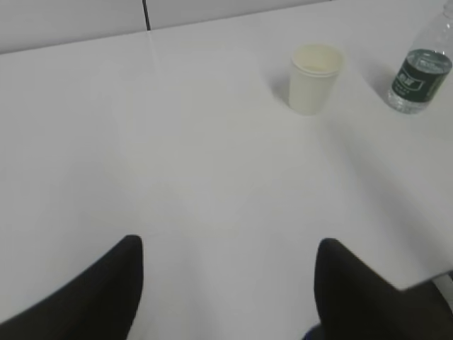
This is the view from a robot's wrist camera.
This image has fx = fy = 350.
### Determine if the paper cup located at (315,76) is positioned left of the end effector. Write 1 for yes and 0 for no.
0

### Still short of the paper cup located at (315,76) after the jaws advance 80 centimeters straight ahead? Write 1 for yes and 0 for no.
0

